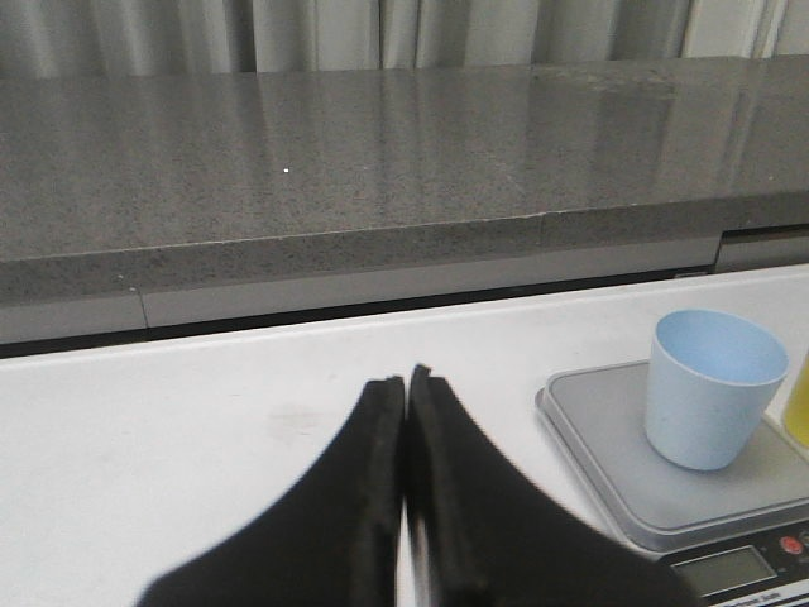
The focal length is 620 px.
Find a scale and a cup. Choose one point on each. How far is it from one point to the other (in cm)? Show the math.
Scale: pixel (728, 527), depth ≈ 36.5 cm
Cup: pixel (717, 366), depth ≈ 39.8 cm
Difference across the image ≈ 9.0 cm
Depth difference = 39.8 - 36.5 = 3.3 cm
Straight-line distance = sqrt(difference across the image^2 + depth difference^2) = sqrt(9.0^2 + 3.3^2) = 9.6 cm
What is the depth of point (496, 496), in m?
0.076
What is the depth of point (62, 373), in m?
0.529
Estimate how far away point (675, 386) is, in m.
0.366
